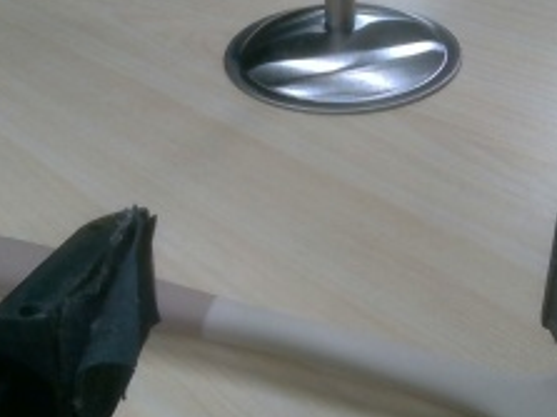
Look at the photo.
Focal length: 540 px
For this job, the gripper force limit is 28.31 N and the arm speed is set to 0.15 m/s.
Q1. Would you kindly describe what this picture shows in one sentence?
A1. A round, shiny metal base with an upright post stands on a light wood-grain surface, with a long pale rod and a dark gripper finger in the foreground.

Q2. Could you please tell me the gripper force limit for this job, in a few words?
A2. 28.31 N

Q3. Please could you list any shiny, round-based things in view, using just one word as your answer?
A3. Stand

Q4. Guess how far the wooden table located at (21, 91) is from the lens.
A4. 34.1 cm

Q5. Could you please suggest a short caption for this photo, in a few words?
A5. Metal stand and pale rod on table

